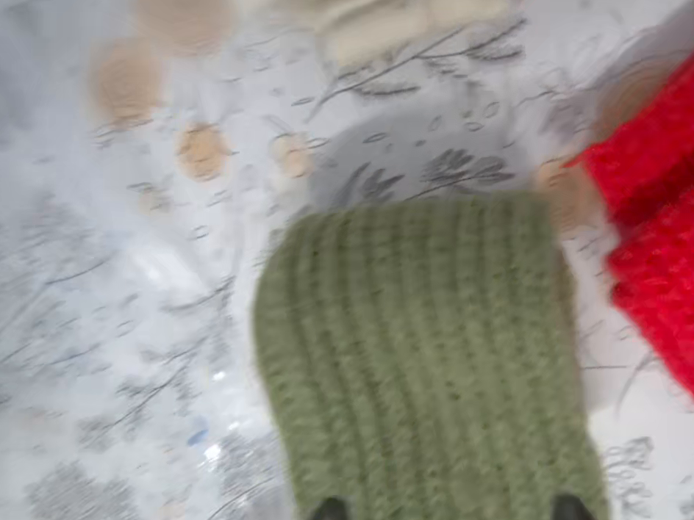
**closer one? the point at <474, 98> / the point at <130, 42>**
the point at <474, 98>

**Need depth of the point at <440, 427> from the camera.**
0.161m

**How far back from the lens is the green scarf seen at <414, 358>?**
0.156m

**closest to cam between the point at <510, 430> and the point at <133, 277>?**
the point at <510, 430>

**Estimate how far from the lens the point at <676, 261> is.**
0.127m

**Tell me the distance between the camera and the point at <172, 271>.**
0.229m

